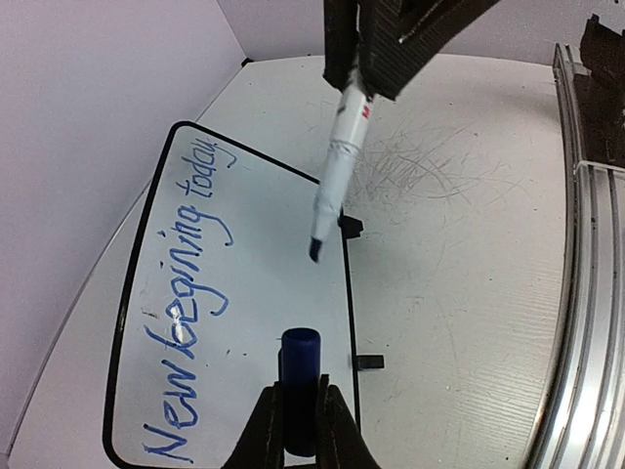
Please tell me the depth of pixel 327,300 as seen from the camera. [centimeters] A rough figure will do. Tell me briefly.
Looking through the camera, pixel 327,300 is about 31 centimeters away.
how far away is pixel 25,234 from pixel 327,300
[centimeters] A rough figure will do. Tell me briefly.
Pixel 327,300 and pixel 25,234 sit about 56 centimeters from each other.
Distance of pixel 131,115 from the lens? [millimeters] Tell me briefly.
Pixel 131,115 lies at roughly 603 millimeters from the camera.
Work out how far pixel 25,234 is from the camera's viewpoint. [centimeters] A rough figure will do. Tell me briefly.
The z-distance from the camera to pixel 25,234 is 46 centimeters.
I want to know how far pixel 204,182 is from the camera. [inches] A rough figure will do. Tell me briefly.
The estimated depth of pixel 204,182 from the camera is 11 inches.
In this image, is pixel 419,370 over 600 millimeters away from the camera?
no
